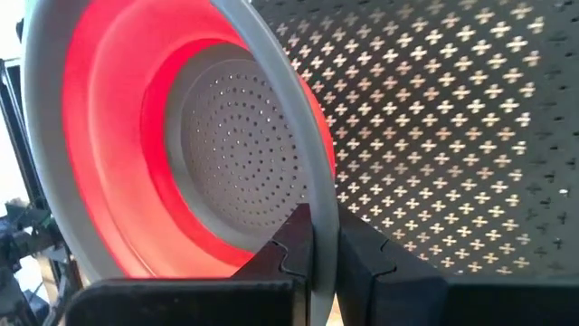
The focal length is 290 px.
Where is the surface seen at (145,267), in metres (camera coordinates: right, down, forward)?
(-0.086, 0.059, 0.167)

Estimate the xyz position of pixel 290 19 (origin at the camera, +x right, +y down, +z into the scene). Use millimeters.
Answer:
(-3, -100, 202)

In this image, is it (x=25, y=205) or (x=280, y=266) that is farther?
(x=25, y=205)

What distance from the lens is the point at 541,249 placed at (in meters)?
0.180

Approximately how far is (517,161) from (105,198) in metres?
0.245

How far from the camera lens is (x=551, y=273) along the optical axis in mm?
181

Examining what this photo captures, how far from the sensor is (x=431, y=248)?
0.207 metres

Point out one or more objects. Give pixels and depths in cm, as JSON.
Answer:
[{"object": "raised shelf", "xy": [452, 135], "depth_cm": 18.1}, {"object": "red bowl", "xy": [118, 163], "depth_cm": 17.6}]

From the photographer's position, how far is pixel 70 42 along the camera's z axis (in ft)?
0.480

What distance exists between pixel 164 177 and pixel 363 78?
0.472 ft

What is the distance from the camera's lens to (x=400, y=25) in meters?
0.175

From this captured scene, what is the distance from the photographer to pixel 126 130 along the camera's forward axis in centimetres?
17.5

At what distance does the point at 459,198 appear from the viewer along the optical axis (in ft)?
0.623

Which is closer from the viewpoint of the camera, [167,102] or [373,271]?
[373,271]

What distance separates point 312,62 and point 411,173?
101 millimetres

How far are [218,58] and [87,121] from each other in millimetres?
86

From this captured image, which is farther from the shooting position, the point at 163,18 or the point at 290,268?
the point at 163,18

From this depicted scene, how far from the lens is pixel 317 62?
0.662 feet
